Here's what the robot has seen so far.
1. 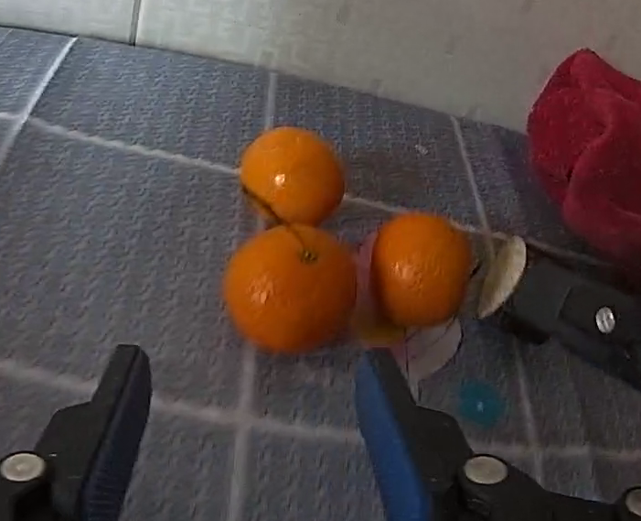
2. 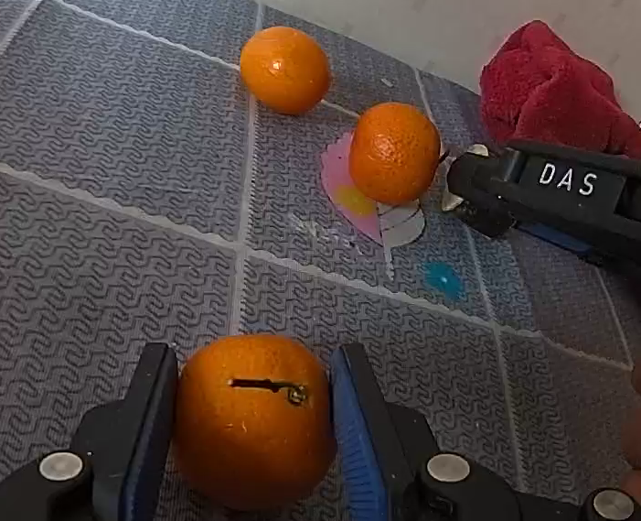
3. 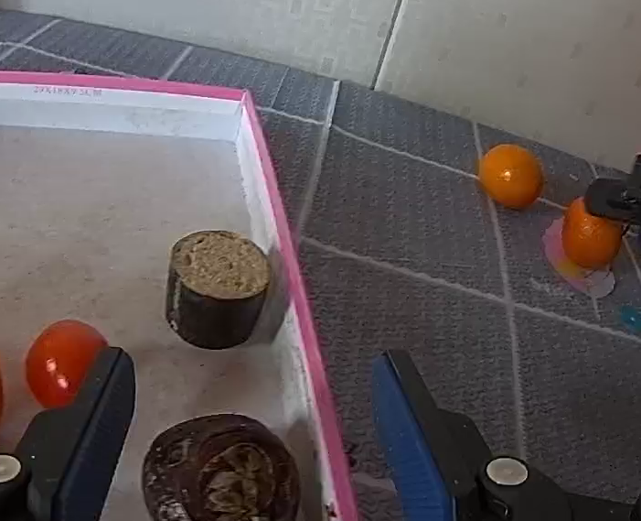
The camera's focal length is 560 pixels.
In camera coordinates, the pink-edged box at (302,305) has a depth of 18.2 centimeters.
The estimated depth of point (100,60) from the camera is 32.9 centimeters.
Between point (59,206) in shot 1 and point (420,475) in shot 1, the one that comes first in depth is point (420,475) in shot 1.
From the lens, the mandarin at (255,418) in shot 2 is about 10.7 centimeters away.
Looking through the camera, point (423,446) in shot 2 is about 9.1 centimeters away.
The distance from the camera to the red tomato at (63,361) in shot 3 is 14.4 centimeters.
